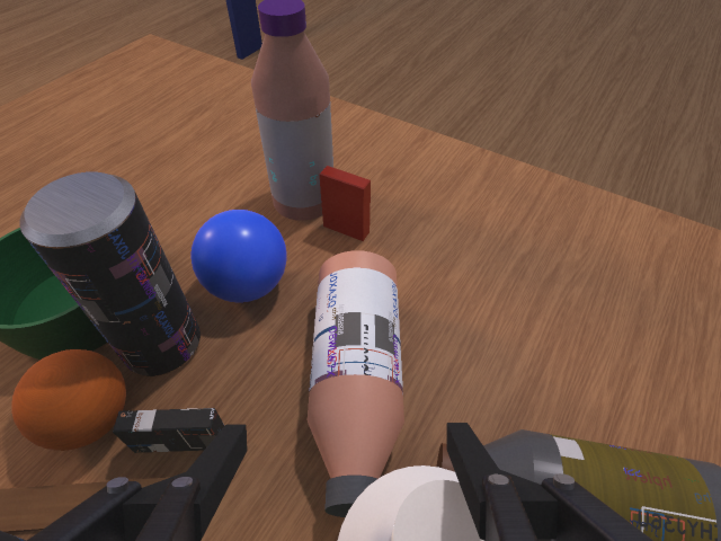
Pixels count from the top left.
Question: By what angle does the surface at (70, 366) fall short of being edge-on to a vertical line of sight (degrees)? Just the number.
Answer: 67

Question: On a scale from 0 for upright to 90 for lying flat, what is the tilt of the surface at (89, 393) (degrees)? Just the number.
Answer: 40

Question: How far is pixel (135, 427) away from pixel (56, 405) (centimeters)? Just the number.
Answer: 4.1

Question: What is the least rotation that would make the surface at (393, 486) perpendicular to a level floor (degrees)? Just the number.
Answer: 34

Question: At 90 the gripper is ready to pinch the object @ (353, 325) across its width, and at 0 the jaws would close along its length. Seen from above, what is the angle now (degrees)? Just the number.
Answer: 89

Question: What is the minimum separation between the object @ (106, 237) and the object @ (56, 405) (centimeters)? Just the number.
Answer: 0.6

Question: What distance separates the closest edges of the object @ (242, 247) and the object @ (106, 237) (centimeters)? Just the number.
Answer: 1.5

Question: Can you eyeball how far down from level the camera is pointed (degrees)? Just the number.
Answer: 50

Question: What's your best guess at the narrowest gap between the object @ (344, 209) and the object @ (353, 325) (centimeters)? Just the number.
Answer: 6.0

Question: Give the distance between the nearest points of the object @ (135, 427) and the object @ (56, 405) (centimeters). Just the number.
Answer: 0.6

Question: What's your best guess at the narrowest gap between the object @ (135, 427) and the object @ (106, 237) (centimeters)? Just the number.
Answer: 3.7

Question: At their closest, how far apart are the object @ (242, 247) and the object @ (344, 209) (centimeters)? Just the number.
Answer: 5.1

